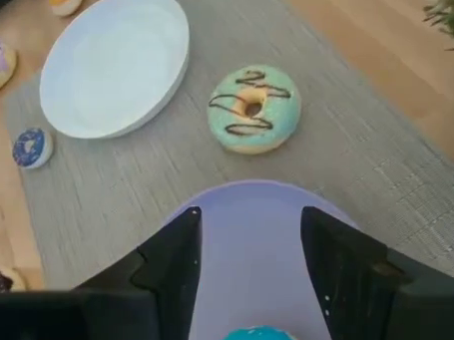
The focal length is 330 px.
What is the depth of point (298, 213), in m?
0.259
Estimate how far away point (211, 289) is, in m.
0.266
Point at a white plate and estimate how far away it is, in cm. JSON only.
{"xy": [114, 69], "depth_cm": 38.6}
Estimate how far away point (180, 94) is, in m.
0.349
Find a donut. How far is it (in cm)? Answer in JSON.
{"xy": [253, 111], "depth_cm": 28.7}
